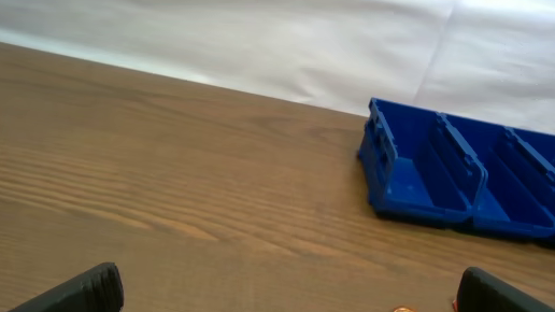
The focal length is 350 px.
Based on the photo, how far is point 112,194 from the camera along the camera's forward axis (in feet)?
1.135

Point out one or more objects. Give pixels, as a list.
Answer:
- blue tray (495, 180)

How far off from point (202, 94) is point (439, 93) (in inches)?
15.44

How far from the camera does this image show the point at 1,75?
50.6 centimetres

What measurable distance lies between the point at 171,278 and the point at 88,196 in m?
0.128

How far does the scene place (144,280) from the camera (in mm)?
272

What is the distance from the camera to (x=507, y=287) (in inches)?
3.03

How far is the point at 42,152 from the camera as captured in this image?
1.247 feet

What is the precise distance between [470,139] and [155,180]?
411 millimetres

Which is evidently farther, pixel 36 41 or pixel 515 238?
pixel 36 41

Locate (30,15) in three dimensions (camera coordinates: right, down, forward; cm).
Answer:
(-40.9, -23.3, 58.1)

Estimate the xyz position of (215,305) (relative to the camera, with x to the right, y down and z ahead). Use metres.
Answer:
(-0.047, 0.114, 0.266)

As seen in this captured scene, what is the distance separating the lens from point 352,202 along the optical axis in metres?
0.403

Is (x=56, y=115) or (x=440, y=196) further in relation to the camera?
(x=56, y=115)

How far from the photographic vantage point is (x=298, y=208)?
0.379 metres

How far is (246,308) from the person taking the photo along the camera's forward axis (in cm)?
26.8

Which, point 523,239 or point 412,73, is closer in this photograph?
point 523,239

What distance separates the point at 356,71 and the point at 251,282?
0.399 m
